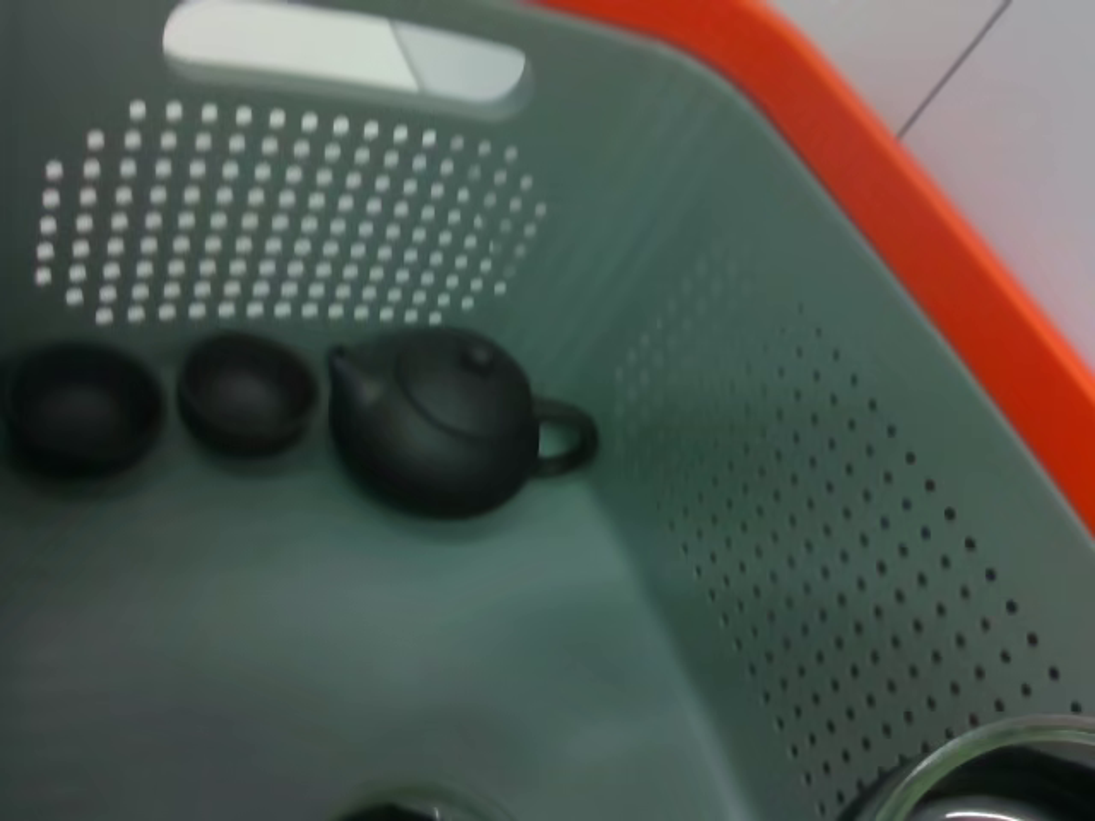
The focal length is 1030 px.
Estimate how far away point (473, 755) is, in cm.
33.1
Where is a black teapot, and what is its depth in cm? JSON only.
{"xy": [438, 418], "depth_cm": 36.5}
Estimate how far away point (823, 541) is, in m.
0.330
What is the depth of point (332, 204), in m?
0.341
